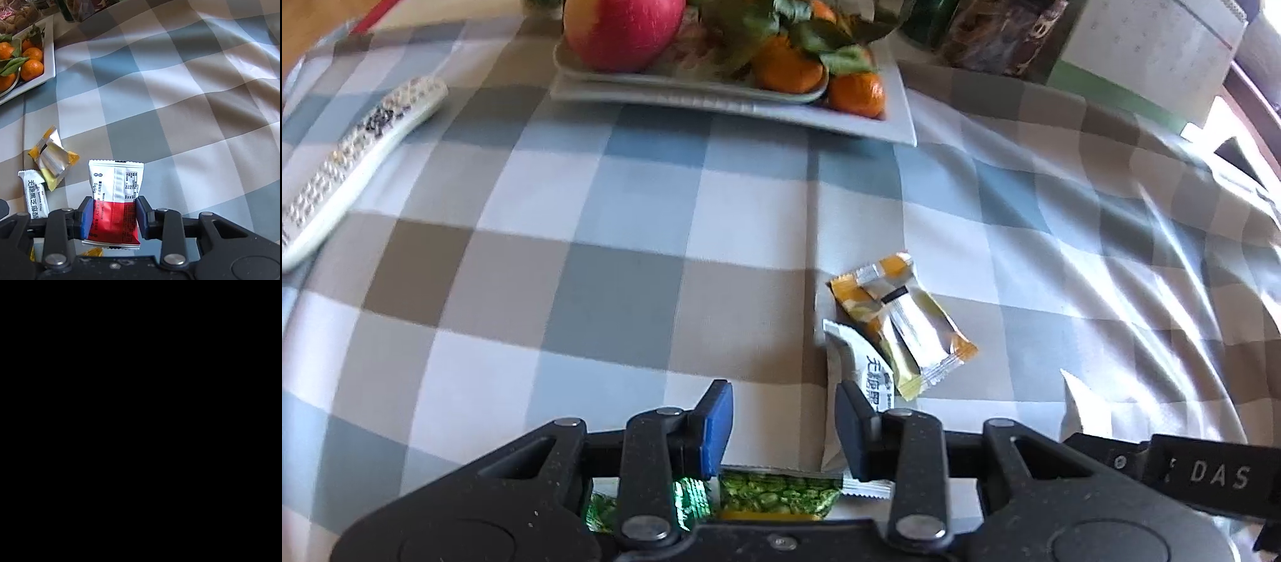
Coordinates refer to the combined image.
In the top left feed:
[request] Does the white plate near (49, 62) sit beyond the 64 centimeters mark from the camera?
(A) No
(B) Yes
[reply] (A)
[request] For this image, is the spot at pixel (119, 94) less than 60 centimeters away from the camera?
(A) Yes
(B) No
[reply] (A)
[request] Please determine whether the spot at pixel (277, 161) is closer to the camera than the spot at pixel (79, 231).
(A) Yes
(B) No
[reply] (B)
